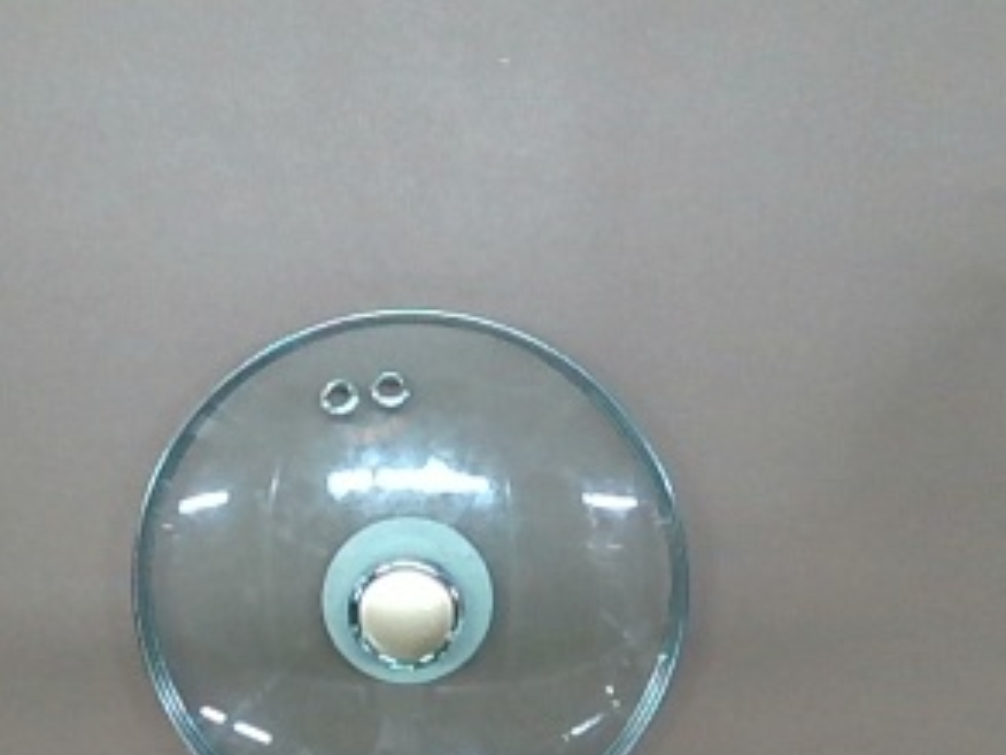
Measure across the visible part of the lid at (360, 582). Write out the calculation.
Real span ≈ 23.6 cm
Endpoints: (136, 582), (683, 582)
Apparent span = 683 − 136 = 547 px
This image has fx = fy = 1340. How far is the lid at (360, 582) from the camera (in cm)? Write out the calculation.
Distance = focal length × real span ÷ apparent span = 1340 × 23.6 ÷ 547 = 57.8 cm
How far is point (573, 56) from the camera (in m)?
0.544
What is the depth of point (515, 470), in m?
0.571
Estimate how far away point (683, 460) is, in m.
0.571
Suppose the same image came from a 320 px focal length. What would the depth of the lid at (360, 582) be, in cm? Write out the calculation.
Distance = focal length × real span ÷ apparent span = 320 × 23.6 ÷ 547 = 13.8 cm
